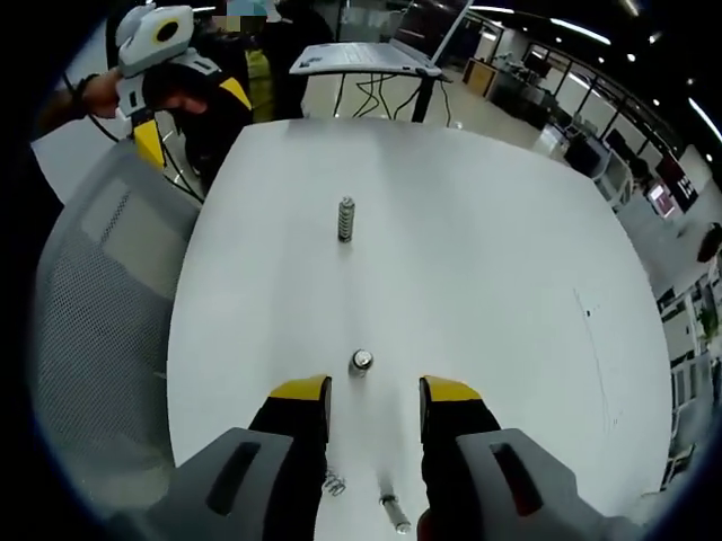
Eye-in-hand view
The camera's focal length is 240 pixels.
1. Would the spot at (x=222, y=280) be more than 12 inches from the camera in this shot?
no
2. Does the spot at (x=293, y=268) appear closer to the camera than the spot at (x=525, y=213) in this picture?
yes
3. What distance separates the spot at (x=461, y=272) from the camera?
10.7 inches
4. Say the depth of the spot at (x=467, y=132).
19.3 inches
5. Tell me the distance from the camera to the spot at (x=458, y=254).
11.2 inches
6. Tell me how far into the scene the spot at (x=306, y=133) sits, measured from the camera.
15.2 inches
